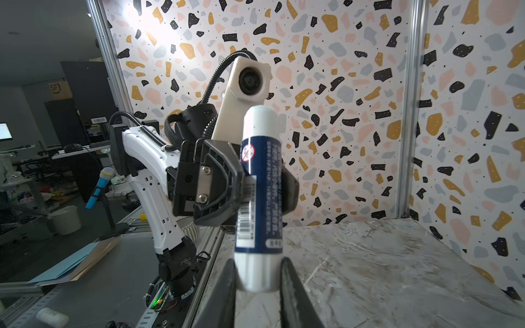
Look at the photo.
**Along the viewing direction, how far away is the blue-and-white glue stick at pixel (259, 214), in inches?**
Looks like 3.5 in.

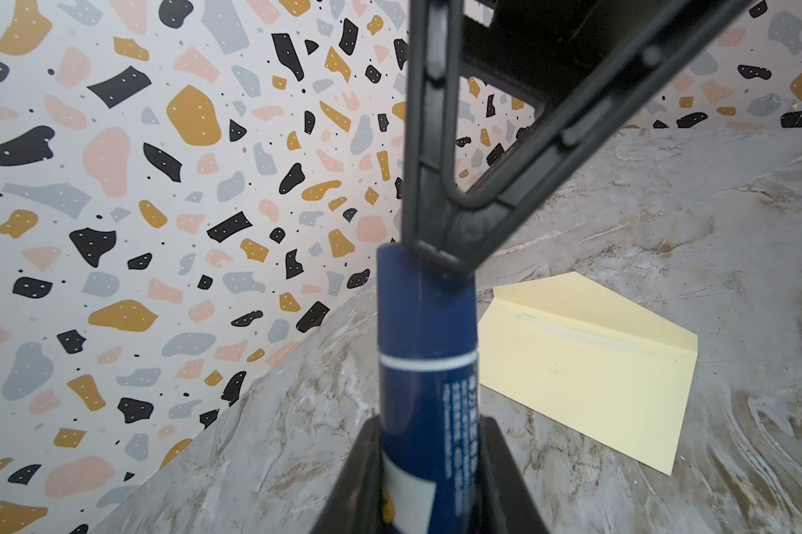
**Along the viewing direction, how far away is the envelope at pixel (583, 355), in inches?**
Looks like 13.7 in.

